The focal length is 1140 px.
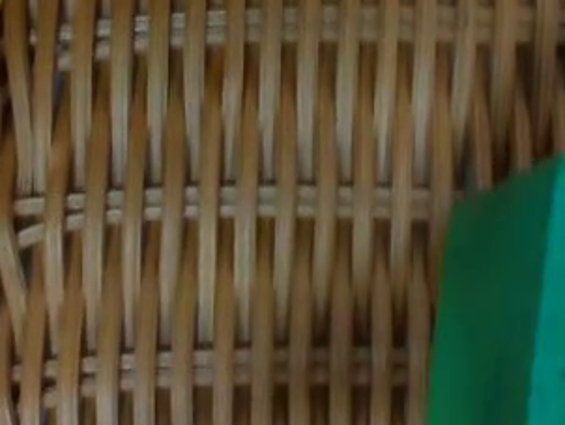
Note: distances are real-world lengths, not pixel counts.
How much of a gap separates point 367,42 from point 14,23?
50mm

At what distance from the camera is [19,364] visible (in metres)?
0.157

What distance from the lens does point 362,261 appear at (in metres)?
0.159

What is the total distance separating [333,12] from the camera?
164 mm

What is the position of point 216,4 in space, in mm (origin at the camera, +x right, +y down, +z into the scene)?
(-10, -30, 165)

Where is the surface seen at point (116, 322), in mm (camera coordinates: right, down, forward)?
(-23, 15, 157)

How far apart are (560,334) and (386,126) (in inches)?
3.10

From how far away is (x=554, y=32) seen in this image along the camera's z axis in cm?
16.3

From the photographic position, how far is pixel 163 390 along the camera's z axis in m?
0.158

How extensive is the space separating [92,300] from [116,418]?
17mm

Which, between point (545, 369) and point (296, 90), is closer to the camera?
point (545, 369)

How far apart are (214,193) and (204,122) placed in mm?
10

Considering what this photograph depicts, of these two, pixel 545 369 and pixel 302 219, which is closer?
pixel 545 369

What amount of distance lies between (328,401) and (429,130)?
0.041 metres

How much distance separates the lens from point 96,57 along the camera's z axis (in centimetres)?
16.2

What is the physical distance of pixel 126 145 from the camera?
6.34 inches

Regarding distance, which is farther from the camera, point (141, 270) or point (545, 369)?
point (141, 270)

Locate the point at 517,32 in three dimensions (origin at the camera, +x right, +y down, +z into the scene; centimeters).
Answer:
(3.3, -2.5, 16.4)

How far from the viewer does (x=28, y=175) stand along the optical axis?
15.9 cm

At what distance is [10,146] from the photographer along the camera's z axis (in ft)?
0.523
